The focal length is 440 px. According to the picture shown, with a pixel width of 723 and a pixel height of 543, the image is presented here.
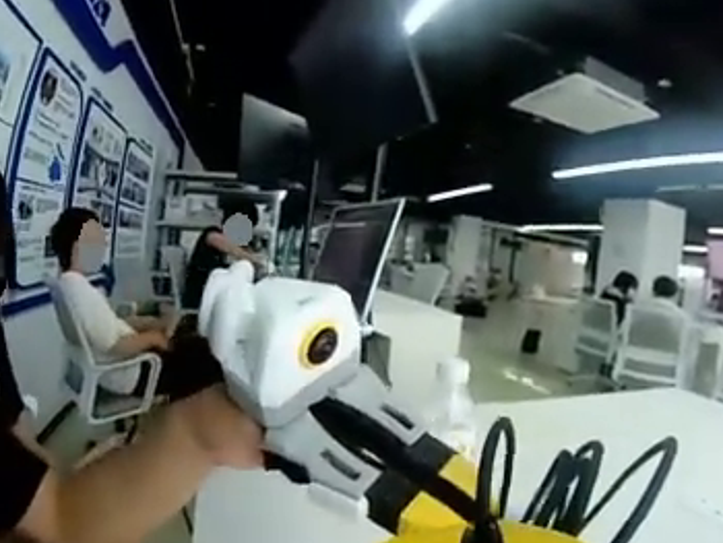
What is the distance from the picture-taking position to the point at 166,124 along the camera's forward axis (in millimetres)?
4416

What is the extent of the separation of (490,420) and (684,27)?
9.292 feet

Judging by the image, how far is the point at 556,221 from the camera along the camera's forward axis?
197.22 inches

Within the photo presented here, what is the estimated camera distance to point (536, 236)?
16.483ft

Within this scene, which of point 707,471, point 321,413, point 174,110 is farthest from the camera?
point 174,110

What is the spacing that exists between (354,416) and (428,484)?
0.189ft

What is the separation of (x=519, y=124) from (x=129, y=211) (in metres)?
3.95

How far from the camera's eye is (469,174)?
535.6 cm

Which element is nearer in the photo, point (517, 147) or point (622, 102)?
point (622, 102)

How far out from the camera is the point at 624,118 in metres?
3.05

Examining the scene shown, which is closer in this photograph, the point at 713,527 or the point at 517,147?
the point at 713,527

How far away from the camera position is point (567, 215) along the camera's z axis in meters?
4.99

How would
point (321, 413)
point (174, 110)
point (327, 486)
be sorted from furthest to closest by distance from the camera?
point (174, 110)
point (321, 413)
point (327, 486)

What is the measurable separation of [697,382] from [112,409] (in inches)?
147.32

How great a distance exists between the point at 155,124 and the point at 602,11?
400.5 centimetres

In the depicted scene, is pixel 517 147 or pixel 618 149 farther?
pixel 517 147

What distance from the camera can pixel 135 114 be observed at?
3.25 metres

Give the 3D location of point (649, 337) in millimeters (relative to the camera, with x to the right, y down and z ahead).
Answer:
(1957, 422, 2508)

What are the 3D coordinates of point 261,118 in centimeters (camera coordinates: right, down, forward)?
(-41.6, -59.5, 162.3)

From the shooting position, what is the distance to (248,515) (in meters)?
0.41

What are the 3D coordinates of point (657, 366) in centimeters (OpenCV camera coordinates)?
(197.4, 61.3, 240.7)

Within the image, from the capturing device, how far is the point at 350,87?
0.87 meters

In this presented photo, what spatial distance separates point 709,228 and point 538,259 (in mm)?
2308
